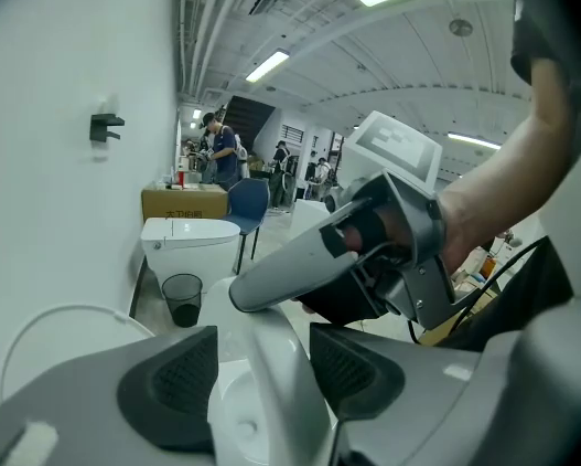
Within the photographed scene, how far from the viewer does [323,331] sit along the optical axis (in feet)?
0.209

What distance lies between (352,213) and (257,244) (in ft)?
6.610

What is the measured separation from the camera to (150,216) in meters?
1.190

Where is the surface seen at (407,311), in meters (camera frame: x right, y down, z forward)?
(0.103, 0.066, 0.124)

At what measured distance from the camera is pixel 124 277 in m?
0.660

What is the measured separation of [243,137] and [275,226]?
3397 millimetres

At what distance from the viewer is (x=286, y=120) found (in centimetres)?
418.5

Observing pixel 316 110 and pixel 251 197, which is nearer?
pixel 251 197

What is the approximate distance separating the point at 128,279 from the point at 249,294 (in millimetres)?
1173

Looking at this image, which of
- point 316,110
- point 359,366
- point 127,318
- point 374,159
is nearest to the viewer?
point 359,366

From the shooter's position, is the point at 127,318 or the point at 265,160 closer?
the point at 127,318

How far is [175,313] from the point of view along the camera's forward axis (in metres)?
0.756

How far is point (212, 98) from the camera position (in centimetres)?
329.5

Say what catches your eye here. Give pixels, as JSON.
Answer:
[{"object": "bin", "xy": [182, 297]}, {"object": "seat", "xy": [269, 437]}]

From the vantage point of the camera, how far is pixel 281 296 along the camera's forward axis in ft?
0.351

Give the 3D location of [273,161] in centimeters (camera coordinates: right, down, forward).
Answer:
(-38.1, -177.7, 398.2)

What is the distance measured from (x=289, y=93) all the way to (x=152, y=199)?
3.885m

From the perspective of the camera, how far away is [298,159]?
15.426ft
